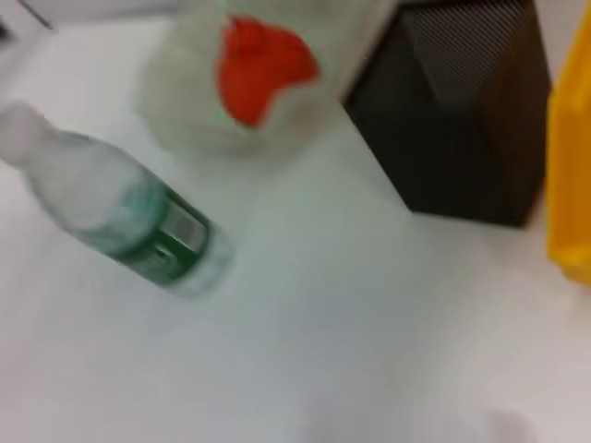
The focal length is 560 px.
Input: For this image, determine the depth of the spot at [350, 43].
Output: Relative to the camera, the spot at [350, 43] sits at a depth of 18.3 inches.
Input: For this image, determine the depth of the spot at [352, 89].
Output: Relative to the camera, the spot at [352, 89] sits at a depth of 10.9 inches.
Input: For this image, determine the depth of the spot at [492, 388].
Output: Relative to the camera, the spot at [492, 388] sits at a depth of 11.0 inches.
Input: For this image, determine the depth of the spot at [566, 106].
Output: Relative to the camera, the spot at [566, 106] sits at a depth of 8.0 inches.
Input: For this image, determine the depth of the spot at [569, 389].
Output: Relative to the camera, the spot at [569, 389] sits at a depth of 10.4 inches.
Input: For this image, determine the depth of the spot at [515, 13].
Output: Relative to the camera, the spot at [515, 13] sits at a depth of 10.2 inches.
